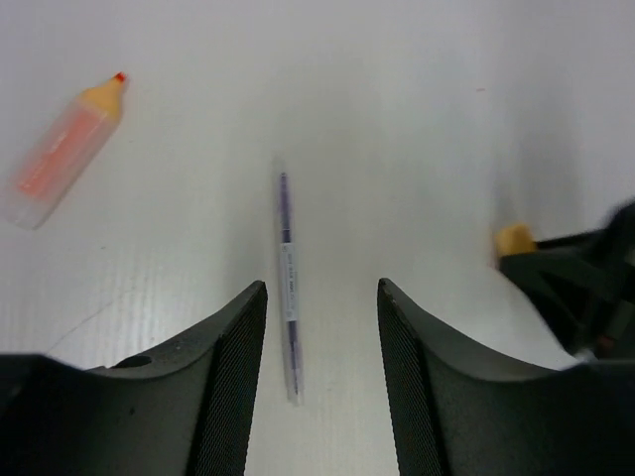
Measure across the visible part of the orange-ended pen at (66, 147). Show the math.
True size ≈ 10.5 cm
Edges: (11, 220), (123, 73)
Size in the image = √((123 − 11)² + (220 − 73)²) = 185 px
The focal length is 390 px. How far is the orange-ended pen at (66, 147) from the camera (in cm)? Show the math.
Depth = focal length × true size ÷ size in the image = 390 × 10.5 ÷ 185 = 22.1 cm
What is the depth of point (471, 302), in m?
0.283
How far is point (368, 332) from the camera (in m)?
0.259
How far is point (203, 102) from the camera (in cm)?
24.7
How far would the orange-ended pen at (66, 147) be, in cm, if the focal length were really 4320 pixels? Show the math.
Depth = focal length × true size ÷ size in the image = 4320 × 10.5 ÷ 185 = 245.2 cm
